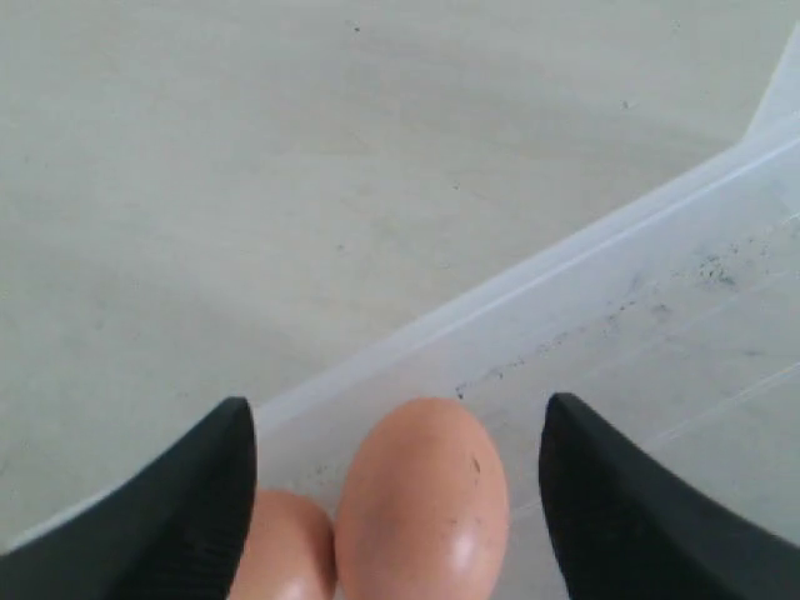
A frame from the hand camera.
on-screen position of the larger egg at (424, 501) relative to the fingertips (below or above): Below.
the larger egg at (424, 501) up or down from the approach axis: Down.
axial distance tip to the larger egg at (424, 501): 1.1 cm.
